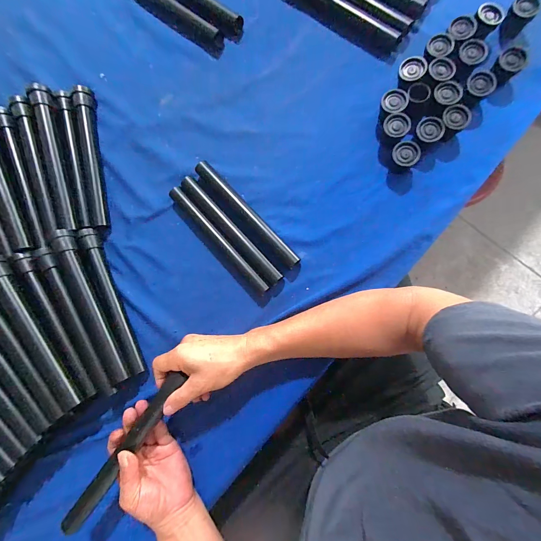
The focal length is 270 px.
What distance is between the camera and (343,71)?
0.426 metres

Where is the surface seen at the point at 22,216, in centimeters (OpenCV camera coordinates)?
(-38.7, -8.5, 41.8)

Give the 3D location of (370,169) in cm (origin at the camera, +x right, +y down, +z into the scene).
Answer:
(15.0, -15.0, 39.9)

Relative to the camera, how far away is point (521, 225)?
94.5 centimetres

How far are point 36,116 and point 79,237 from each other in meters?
0.210

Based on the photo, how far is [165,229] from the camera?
44.5 centimetres

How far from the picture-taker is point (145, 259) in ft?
1.457

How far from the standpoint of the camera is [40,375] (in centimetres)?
37.6

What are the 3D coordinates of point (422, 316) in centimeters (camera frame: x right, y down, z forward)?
(16.6, 5.0, 29.4)

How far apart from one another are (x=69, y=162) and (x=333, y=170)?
43.3cm

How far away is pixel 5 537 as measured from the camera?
16.64 inches

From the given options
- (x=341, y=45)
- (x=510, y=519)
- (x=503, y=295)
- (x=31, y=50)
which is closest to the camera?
(x=510, y=519)

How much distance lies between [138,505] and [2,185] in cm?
49.5

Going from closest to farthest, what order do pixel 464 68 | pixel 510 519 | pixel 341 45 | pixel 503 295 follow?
pixel 510 519 < pixel 464 68 < pixel 341 45 < pixel 503 295

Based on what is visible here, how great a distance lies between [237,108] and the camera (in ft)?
1.492

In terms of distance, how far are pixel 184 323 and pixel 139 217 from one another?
195 millimetres

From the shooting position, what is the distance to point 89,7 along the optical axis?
0.501 meters

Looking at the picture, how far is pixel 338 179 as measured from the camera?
0.410m

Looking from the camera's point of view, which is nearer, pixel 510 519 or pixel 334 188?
pixel 510 519

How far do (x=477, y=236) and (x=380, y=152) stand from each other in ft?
2.836

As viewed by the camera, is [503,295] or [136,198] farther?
[503,295]

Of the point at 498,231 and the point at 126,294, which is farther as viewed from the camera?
the point at 498,231

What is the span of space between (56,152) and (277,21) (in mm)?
422
